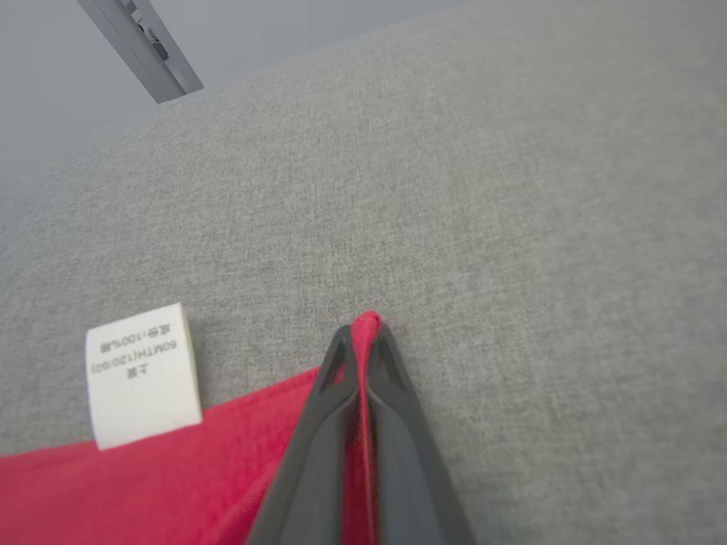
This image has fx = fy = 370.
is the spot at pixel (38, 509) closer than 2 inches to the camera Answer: nope
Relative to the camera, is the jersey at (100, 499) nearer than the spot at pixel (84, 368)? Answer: yep
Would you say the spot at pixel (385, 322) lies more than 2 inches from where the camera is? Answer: yep
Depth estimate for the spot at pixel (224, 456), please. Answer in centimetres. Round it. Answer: 9 centimetres.
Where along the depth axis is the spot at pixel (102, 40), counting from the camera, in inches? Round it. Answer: It's roughly 17 inches from the lens.
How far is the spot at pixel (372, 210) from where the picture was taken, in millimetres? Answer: Looks like 118 millimetres.
